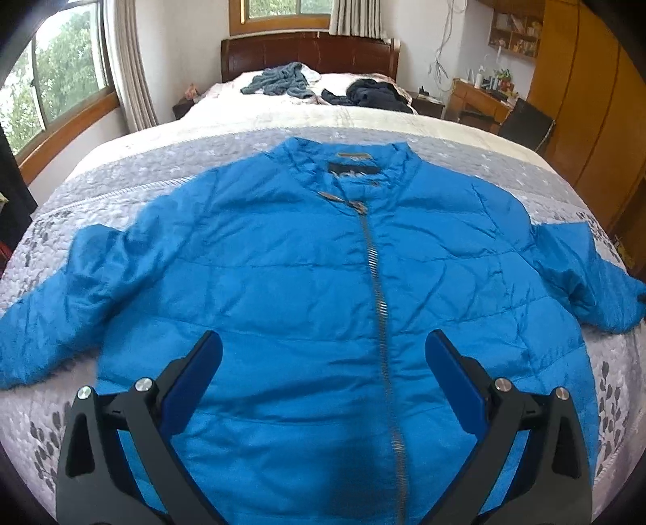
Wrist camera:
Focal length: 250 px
The image puts the jacket located at (282, 291) at a depth of 18.8 cm.
From the viewpoint of this photo, point (386, 395) is 13.9 cm away.
Going straight from point (321, 430) to the pale grey bedspread located at (169, 161) covers 43.6 cm.
Measured from the camera, the closer of the black label located at (353, 169) and the pale grey bedspread located at (169, 161) is the black label.
Taking the silver-grey zipper located at (379, 306) as the reference, the black garment located at (375, 94) is farther away by 40.2 cm.
The grey-blue garment located at (279, 79) sits 166.5 cm from the camera.
The dark reddish-brown headboard located at (306, 53) sits 179.0 cm from the camera.
